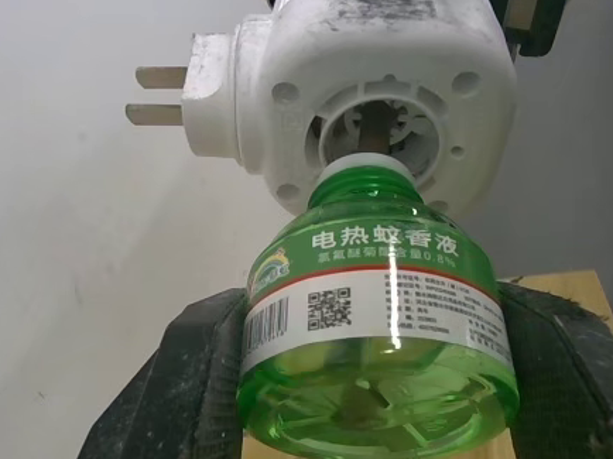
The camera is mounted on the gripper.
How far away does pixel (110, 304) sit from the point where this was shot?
37.6 cm, roughly.

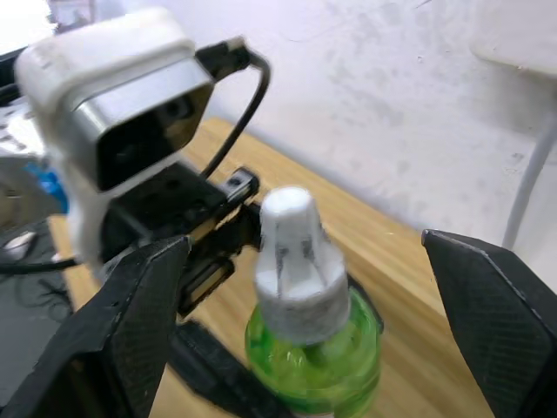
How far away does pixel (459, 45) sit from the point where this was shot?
24.0 cm, roughly.

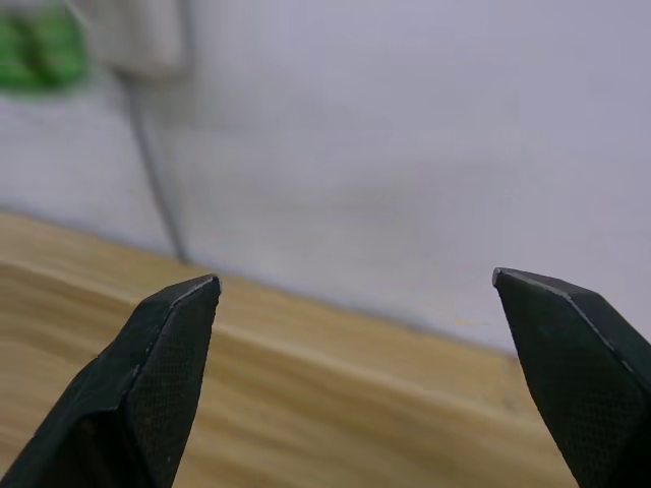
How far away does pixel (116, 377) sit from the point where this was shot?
6.0 cm, roughly.

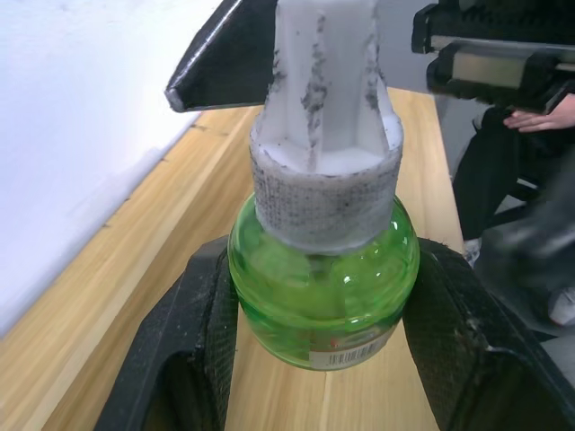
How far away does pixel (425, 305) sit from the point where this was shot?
7.4 cm, roughly.

